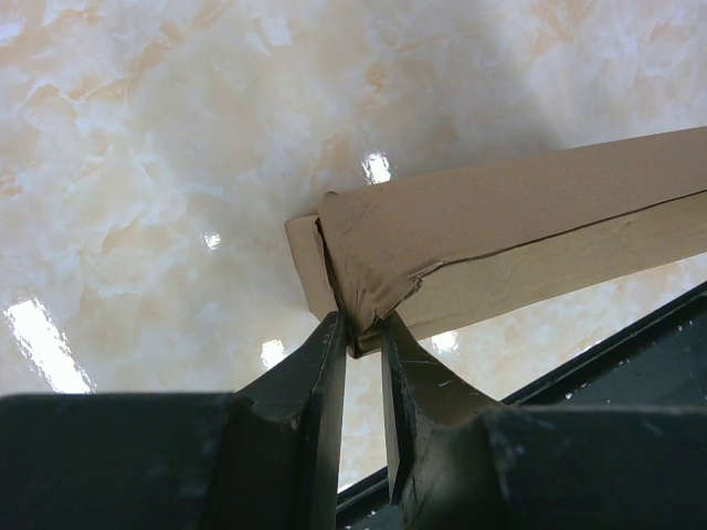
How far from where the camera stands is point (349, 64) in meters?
0.23

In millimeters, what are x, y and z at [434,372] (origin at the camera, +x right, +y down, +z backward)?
(16, 23, -91)

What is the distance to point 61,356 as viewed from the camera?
205mm

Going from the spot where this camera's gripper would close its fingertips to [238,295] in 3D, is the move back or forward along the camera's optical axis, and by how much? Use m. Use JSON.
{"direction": "forward", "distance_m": 0.075}

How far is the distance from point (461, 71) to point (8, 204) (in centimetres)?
23.9

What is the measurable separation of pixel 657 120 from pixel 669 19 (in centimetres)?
6.6

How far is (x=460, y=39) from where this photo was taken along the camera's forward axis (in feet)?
0.80

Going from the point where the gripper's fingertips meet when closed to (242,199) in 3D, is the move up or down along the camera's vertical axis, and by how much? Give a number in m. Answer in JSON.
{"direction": "up", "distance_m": 0.053}

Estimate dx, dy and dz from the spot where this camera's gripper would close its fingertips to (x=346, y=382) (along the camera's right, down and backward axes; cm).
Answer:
(-0.8, 4.7, -9.5)

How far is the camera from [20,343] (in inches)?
7.86

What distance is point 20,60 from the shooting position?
0.624 feet

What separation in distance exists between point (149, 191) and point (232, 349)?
0.09m

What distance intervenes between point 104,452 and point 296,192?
0.20 meters

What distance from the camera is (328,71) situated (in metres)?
0.23

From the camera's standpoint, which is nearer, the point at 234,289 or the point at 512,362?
the point at 234,289

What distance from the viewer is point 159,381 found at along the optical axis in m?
0.22

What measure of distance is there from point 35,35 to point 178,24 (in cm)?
6.1

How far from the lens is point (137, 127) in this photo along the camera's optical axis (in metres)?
0.20

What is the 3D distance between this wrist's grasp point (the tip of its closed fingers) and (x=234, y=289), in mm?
99

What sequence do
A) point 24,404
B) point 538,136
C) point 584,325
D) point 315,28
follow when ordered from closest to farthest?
point 24,404, point 315,28, point 538,136, point 584,325

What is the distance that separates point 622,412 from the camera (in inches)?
1.30

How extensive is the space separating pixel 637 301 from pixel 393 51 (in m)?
0.23

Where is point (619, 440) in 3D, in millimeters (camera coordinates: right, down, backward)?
(19, 13, -32)

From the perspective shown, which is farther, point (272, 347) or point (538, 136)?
point (538, 136)

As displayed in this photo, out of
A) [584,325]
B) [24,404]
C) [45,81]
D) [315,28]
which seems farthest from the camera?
[584,325]

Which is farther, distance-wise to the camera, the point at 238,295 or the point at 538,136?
the point at 538,136

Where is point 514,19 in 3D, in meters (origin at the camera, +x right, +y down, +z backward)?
(0.092, -0.146, -0.252)
